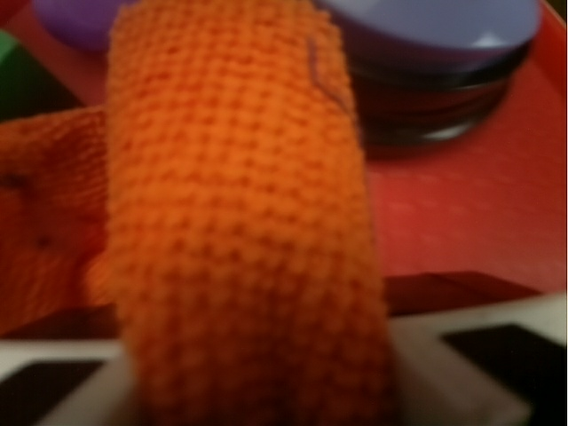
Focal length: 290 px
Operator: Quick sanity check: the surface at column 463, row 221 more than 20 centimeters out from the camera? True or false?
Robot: False
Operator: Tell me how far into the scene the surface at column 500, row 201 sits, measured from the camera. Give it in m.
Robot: Maybe 0.084 meters.
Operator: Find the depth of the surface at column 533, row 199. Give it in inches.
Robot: That's 3.3 inches.
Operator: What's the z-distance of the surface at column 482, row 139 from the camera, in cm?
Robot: It's 8.7 centimeters away.
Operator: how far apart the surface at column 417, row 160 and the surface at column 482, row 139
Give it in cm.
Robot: About 2.4 centimeters, straight-line.
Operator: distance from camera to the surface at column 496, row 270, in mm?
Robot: I'd say 80 millimeters.
